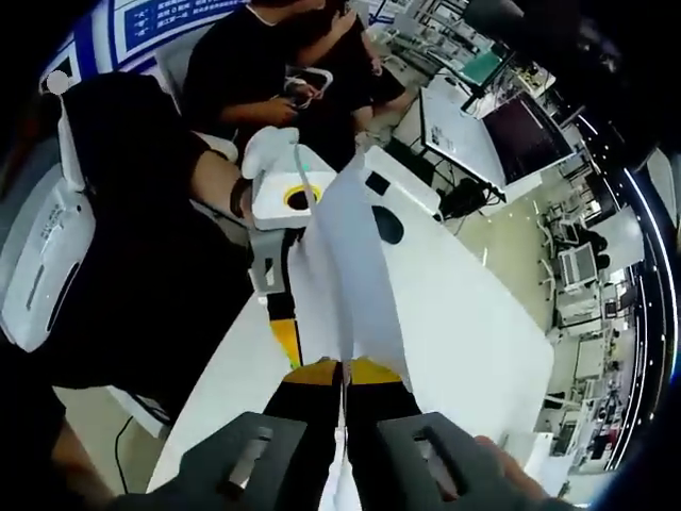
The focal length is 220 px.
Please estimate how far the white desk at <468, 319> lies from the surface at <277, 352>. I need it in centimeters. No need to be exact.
Approx. 43cm.
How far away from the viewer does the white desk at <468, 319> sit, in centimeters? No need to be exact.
Approx. 46cm.
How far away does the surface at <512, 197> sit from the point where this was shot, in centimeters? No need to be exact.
Approx. 148cm.
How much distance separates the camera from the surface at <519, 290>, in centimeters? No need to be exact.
Approx. 184cm.
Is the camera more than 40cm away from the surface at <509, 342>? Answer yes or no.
Yes.
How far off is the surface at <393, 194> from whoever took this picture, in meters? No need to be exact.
Approx. 0.50m.
